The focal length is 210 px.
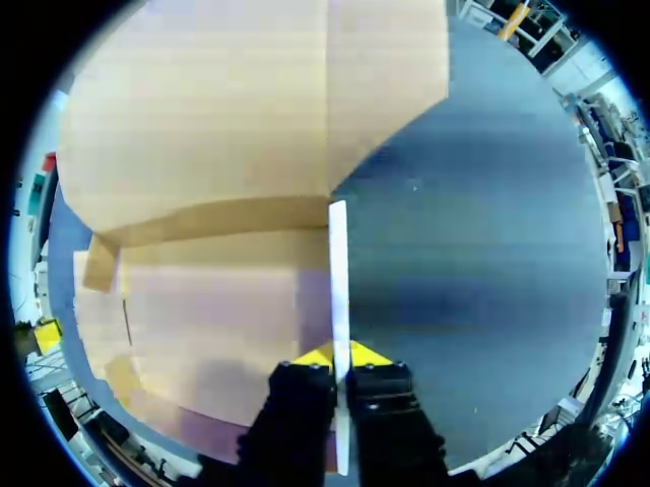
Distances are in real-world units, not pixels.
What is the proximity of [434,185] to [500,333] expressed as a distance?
0.391 feet

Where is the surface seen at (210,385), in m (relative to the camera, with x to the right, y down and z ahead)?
(-0.093, 0.090, 0.113)

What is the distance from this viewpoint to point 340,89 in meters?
0.123

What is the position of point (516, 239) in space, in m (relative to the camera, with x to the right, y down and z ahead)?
(0.136, -0.016, 0.122)

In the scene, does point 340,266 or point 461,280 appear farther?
point 461,280

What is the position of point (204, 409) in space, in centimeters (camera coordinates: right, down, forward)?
(-10.7, 11.7, 11.1)

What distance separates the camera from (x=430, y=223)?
0.121m

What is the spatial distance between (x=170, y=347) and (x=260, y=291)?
9.6 cm

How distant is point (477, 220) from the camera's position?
12.2 centimetres

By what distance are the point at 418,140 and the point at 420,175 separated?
28 millimetres

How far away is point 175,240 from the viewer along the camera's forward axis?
0.115 metres

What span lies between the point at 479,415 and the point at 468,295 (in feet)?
0.389

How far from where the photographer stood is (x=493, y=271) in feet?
0.396

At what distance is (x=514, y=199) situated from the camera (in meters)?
0.123

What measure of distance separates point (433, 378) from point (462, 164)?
0.151 m

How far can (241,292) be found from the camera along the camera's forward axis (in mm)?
115

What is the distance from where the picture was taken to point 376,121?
122 millimetres

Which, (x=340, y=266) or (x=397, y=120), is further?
(x=397, y=120)

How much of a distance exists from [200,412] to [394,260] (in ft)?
0.621

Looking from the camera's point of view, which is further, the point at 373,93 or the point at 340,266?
the point at 373,93

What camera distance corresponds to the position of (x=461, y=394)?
4.63 inches
